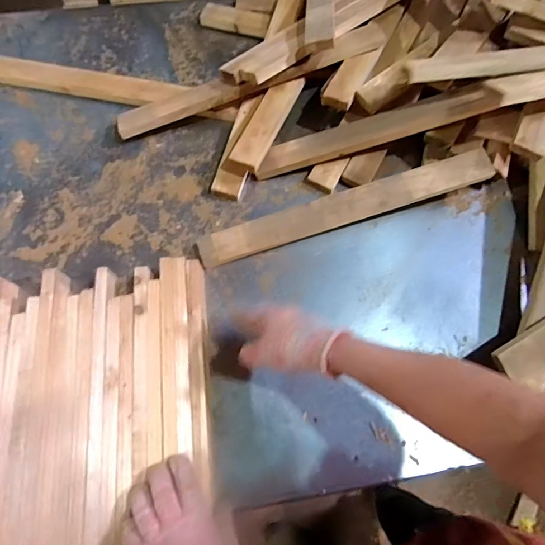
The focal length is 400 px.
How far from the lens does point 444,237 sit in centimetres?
69.9

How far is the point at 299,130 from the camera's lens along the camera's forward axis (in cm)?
77.4

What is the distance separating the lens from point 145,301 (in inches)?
23.34

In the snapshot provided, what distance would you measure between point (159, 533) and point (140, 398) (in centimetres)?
16.1

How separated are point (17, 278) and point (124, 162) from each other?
269 mm

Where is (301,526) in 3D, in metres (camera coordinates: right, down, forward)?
(0.085, 0.746, 1.183)

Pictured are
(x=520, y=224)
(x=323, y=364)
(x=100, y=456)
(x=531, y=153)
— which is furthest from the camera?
(x=520, y=224)

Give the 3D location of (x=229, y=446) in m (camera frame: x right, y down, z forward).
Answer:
(-0.061, 0.247, 0.571)

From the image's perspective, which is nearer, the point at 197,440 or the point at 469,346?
the point at 197,440

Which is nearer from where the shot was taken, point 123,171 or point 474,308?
point 474,308

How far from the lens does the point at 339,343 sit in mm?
443

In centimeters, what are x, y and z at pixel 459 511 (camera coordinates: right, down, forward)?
(56.7, 72.4, 121.7)

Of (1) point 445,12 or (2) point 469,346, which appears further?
(1) point 445,12

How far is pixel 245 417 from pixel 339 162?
463 mm

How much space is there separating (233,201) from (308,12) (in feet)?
1.287

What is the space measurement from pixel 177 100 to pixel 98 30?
0.318 metres

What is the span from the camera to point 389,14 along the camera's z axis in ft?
2.699

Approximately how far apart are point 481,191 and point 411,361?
49.1 centimetres

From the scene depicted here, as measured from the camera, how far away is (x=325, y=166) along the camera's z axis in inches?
28.41

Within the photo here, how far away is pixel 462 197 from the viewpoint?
0.738 meters

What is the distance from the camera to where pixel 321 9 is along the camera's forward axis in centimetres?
72.7

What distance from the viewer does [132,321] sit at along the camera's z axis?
1.909 ft

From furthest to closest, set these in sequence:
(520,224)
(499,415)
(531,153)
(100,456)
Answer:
(520,224)
(531,153)
(100,456)
(499,415)
